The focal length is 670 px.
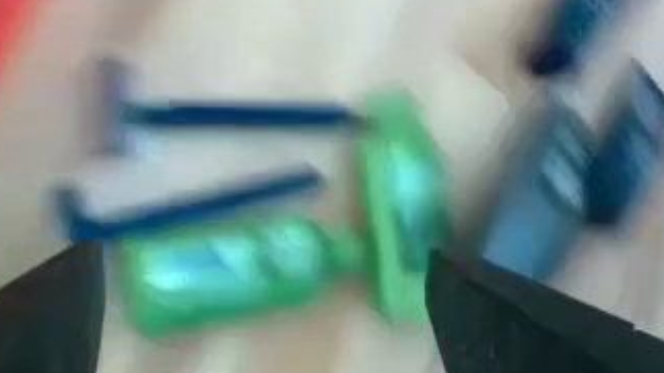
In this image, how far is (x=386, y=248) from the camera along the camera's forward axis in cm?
29.5

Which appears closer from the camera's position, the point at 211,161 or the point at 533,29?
the point at 211,161

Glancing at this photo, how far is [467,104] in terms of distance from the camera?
0.346 meters

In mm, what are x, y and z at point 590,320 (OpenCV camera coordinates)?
(29, 15, 85)

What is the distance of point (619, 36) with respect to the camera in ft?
1.303

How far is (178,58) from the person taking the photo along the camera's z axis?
27.9 cm

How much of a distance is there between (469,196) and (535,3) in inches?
4.47

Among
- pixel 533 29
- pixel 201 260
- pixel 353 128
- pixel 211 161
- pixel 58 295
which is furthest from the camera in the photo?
pixel 533 29

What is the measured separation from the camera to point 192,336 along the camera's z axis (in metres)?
0.273

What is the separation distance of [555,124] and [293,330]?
0.157 meters

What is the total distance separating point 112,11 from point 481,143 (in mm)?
190

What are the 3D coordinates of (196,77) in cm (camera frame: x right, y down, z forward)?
(-5.8, -4.7, 28.2)

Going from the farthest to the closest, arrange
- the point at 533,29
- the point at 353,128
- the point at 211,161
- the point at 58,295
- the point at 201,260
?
the point at 533,29 → the point at 353,128 → the point at 211,161 → the point at 201,260 → the point at 58,295

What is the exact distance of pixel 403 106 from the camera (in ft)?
0.995

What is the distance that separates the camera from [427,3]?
341 millimetres

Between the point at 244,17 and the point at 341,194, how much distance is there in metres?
0.091

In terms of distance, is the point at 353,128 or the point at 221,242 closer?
the point at 221,242

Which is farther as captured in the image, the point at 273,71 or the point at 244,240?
the point at 273,71

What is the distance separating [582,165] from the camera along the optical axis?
0.336 metres

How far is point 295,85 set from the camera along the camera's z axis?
30.3 cm

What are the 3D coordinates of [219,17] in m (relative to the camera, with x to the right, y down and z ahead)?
(-0.050, -0.075, 0.289)

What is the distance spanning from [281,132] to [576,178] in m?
0.136
